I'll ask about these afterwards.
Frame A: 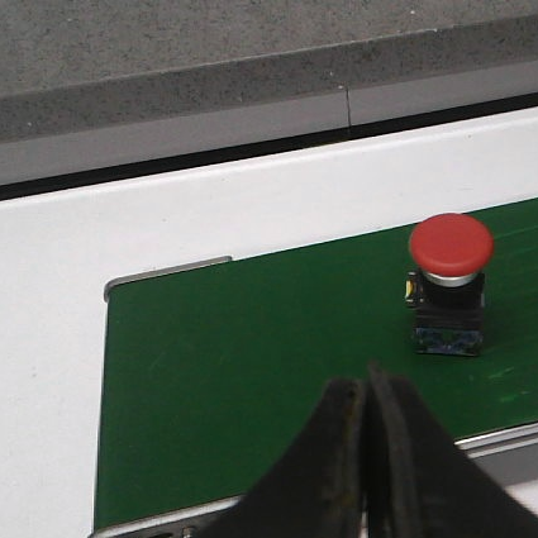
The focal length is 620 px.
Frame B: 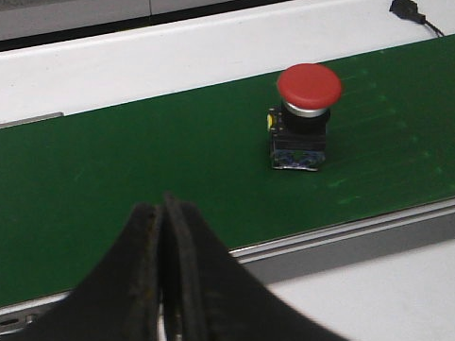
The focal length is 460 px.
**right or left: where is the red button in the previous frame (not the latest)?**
right

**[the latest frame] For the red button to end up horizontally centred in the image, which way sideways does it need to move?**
left

